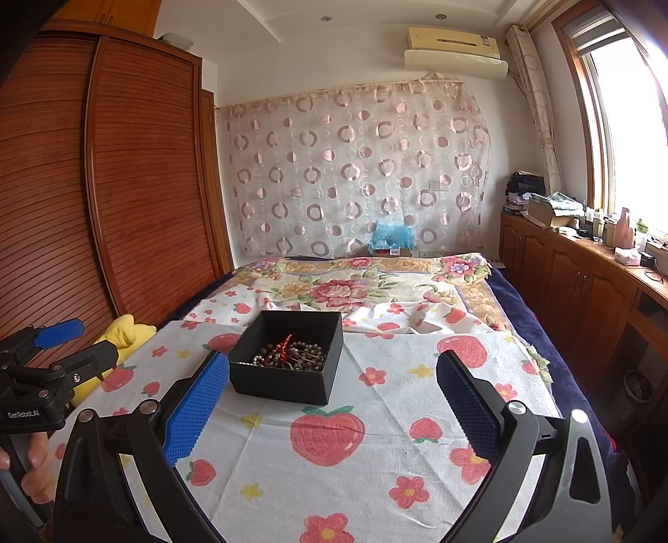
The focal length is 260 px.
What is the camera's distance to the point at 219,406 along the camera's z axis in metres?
0.276

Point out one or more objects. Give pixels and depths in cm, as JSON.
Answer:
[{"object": "strawberry-print cloth", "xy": [376, 468], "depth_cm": 19.3}]

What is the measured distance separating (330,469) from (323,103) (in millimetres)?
2246

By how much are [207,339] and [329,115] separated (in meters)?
1.991

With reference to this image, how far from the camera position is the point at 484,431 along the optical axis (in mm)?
61

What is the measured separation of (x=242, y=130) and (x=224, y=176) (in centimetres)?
47.0

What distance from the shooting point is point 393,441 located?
219mm

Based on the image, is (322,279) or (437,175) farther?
(437,175)

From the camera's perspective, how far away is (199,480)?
0.175 metres

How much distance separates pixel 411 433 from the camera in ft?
0.734

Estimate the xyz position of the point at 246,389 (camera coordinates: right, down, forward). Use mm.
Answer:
(-108, 136, 291)

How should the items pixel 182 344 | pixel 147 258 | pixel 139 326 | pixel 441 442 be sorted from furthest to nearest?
pixel 147 258, pixel 139 326, pixel 182 344, pixel 441 442

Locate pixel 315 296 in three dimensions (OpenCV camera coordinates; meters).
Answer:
(-0.078, 0.067, 1.164)

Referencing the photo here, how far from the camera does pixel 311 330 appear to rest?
1.224 feet

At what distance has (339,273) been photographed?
1377 mm

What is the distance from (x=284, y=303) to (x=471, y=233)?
1644 mm

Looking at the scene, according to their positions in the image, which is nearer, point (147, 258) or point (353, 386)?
point (353, 386)

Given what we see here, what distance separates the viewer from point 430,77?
148.0 centimetres
